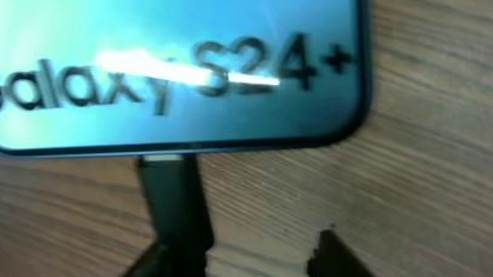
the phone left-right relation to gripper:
left
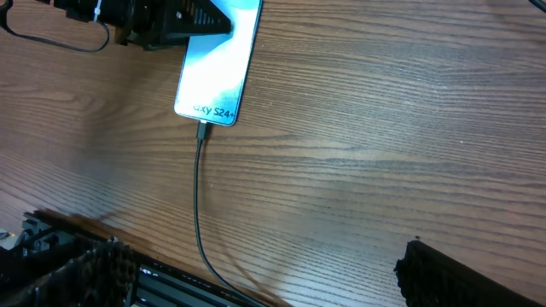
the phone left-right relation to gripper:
left
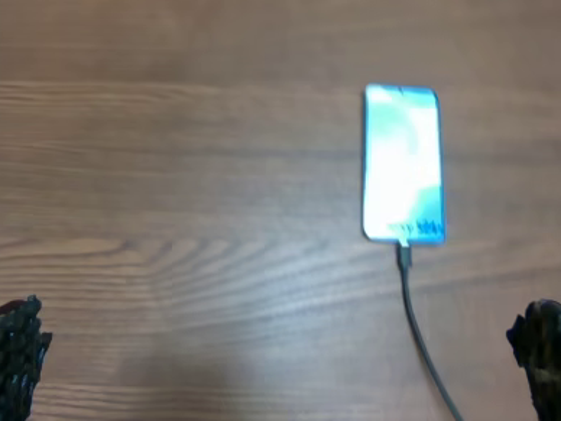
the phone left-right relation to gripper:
right
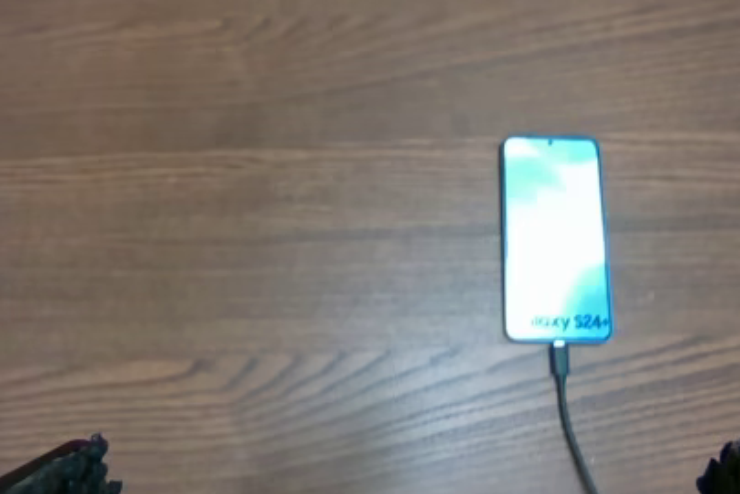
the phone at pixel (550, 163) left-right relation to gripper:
right
